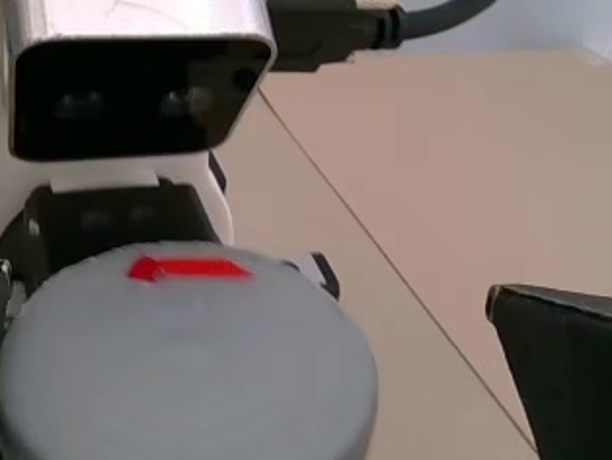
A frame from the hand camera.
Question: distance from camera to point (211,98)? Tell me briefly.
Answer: Depth: 5.1 in.

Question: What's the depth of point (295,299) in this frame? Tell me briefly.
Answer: Close to 4.0 in.

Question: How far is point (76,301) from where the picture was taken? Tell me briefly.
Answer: Somewhere near 3.9 in.

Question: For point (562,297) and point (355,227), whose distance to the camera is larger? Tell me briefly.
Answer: Looks like point (355,227).

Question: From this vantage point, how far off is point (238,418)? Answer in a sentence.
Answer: Its depth is about 3.3 in.

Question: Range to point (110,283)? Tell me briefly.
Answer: Roughly 4.0 in.

